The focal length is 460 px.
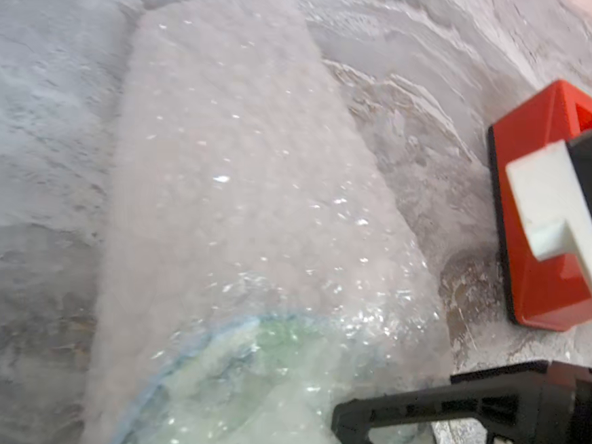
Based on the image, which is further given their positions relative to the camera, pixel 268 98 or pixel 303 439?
pixel 268 98

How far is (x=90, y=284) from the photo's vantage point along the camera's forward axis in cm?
19.2

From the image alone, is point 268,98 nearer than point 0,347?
No

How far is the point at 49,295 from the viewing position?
0.608ft

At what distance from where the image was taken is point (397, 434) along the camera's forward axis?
16.8 cm

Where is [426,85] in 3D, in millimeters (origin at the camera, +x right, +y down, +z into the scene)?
(94, -90, 326)

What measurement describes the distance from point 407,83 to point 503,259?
133mm

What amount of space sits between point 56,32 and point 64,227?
0.081 meters

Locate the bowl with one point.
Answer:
(231, 371)

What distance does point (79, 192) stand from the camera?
20.3 centimetres

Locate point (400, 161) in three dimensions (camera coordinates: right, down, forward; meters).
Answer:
(0.067, -0.035, 0.289)

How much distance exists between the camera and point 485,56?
1.229ft

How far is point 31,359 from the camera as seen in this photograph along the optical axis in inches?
6.93

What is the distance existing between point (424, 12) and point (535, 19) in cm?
17.1

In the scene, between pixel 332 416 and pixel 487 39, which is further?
pixel 487 39

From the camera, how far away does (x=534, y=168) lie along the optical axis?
14.0cm

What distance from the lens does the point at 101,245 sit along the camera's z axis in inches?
7.82

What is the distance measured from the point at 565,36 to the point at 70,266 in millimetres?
507

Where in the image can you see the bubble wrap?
(231, 168)
